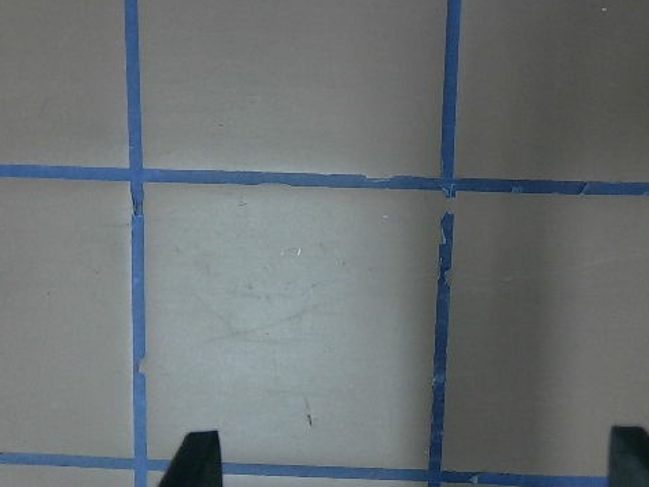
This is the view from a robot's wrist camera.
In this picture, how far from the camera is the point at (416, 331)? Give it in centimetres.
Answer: 49.8
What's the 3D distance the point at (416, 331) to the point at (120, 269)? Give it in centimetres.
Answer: 23.7
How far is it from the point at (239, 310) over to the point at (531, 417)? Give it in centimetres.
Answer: 24.7
